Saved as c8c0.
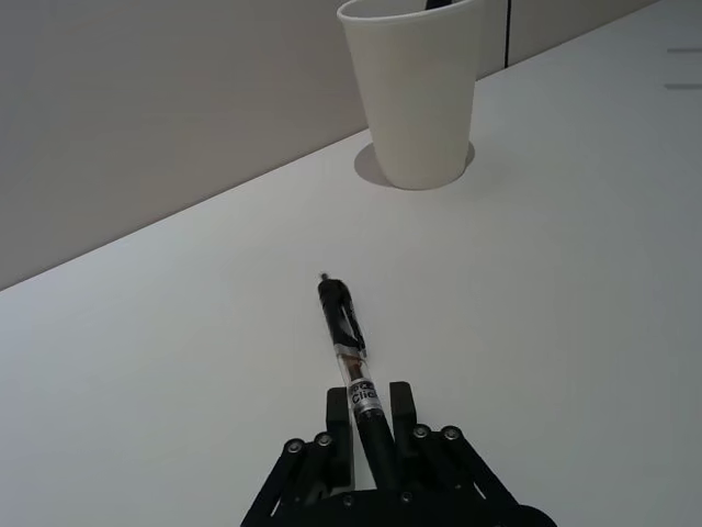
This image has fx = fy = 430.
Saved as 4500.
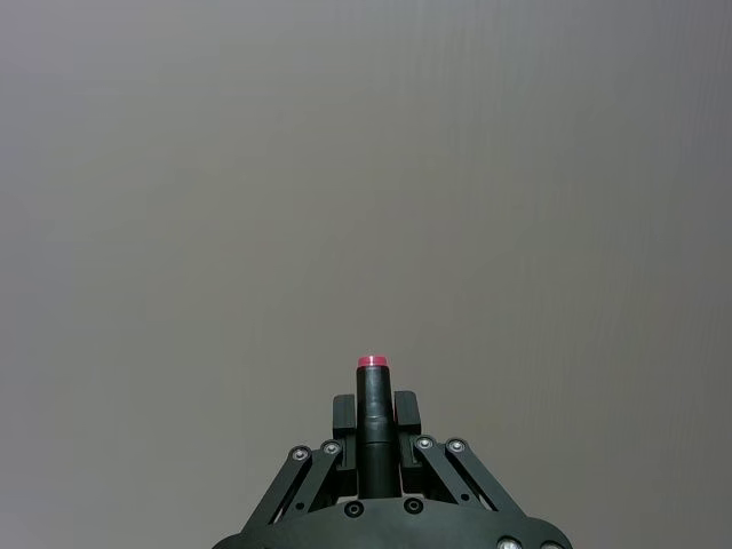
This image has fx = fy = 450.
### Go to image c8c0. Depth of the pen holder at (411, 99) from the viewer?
24.5 cm

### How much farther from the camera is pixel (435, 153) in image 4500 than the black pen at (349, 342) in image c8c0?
6.3 cm

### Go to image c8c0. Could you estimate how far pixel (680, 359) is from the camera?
17.1 cm

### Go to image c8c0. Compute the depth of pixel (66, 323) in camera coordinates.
23.9 cm

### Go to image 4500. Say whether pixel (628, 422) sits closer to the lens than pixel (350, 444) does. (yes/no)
no

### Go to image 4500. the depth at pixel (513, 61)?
24.5 cm

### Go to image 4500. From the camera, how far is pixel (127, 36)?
29.8 cm

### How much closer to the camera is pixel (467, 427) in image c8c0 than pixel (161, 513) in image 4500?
14.0 cm

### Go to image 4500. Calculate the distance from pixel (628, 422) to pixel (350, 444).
22.2 cm

